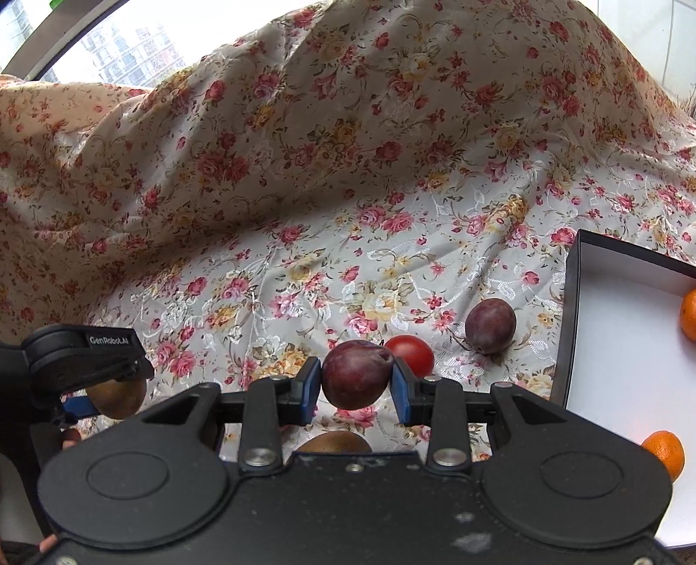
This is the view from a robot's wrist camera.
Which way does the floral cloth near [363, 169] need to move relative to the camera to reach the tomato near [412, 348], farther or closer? closer
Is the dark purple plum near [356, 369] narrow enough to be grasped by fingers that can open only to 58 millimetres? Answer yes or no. yes
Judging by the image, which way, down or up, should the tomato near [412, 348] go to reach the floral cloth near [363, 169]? up
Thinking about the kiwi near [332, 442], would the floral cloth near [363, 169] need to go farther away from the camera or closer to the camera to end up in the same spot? closer
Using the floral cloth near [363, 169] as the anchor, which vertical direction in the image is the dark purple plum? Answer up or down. down
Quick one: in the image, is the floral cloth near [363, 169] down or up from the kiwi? up
